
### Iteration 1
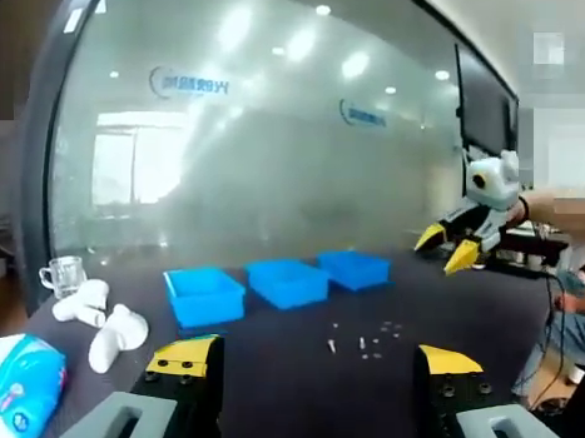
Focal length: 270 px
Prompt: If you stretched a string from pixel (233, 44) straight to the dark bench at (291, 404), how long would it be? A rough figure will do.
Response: 88 centimetres


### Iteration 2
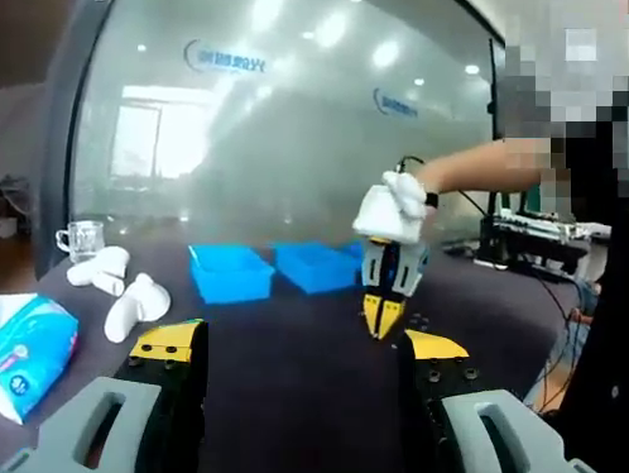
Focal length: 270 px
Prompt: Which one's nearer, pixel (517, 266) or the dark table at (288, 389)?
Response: the dark table at (288, 389)

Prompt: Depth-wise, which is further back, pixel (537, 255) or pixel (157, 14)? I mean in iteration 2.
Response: pixel (537, 255)


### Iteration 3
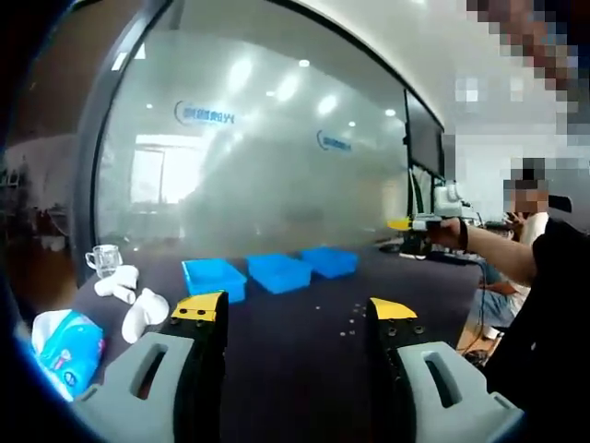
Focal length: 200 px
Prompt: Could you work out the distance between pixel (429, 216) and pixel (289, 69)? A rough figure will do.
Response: 87 centimetres

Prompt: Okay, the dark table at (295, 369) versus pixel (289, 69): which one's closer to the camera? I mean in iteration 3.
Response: the dark table at (295, 369)

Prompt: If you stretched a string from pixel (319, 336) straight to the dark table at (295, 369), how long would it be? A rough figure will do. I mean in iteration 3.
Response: 8 centimetres

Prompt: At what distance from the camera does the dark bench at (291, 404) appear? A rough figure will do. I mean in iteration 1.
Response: 21 centimetres

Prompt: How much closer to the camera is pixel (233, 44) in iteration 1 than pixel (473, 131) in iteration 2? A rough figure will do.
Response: 49 centimetres

